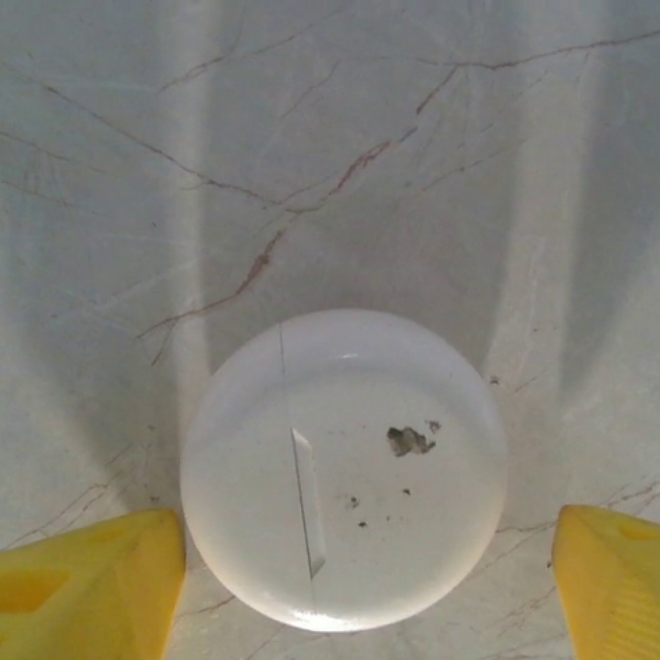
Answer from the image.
the white charging case seen at x=344, y=469 width, estimated (centimetres)	5
the white charging case seen at x=344, y=469 range from camera (centimetres)	7
